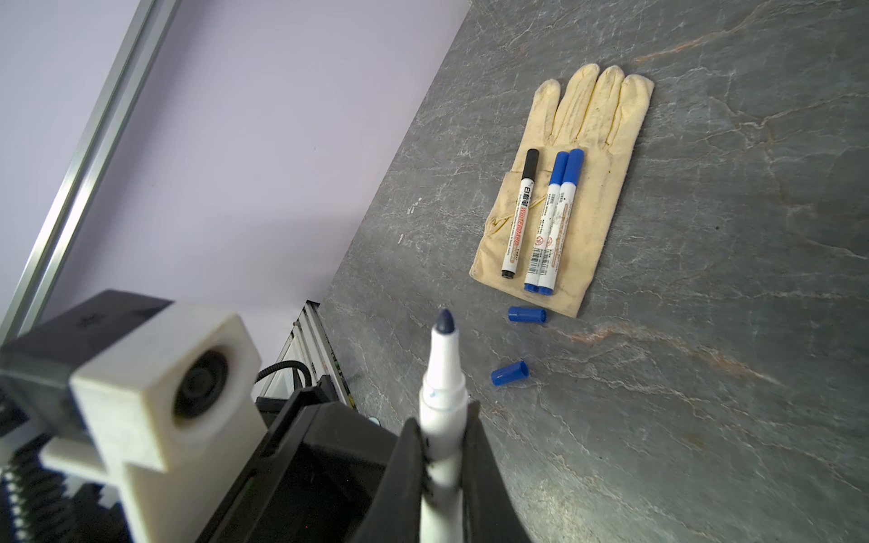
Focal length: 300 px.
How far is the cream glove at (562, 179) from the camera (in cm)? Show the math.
Real size ≈ 23.2 cm
Edges: (522, 299), (597, 77)
Size in the image = √((597 - 522)² + (299 - 77)²) = 234 px
Depth = focal length · real size / size in the image = 300 · 23.2 / 234 = 29.7 cm
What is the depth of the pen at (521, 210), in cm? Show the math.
Real size ≈ 13.7 cm
Edges: (507, 277), (535, 149)
Size in the image = √((535 - 507)² + (277 - 149)²) = 131 px
Depth = focal length · real size / size in the image = 300 · 13.7 / 131 = 31.4 cm
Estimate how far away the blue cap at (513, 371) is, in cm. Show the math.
Real size ≈ 3.5 cm
Edges: (491, 379), (527, 367)
Size in the image = √((527 - 491)² + (379 - 367)²) = 38 px
Depth = focal length · real size / size in the image = 300 · 3.5 / 38 = 27.6 cm
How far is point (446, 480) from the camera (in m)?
0.085
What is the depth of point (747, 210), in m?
0.209
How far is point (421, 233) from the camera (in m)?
0.471
